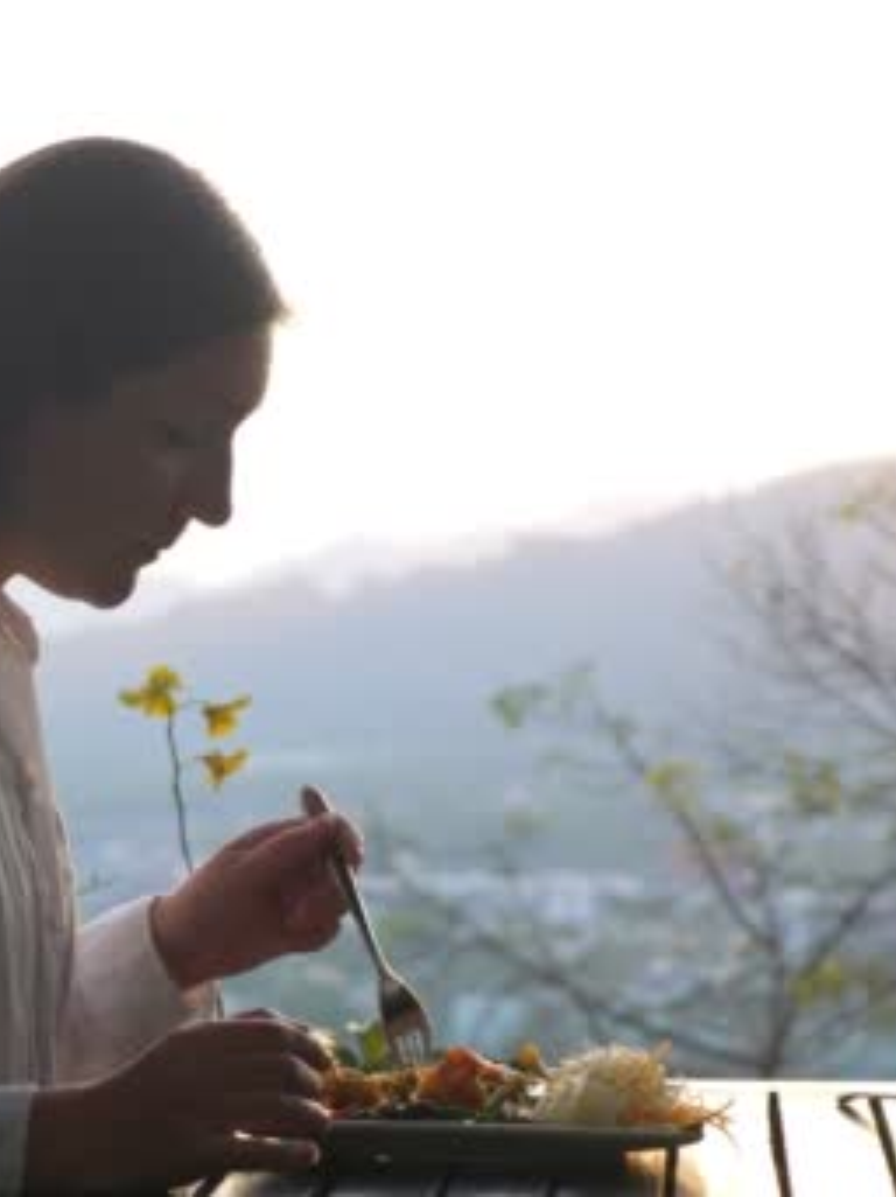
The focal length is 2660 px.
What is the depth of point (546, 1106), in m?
1.604
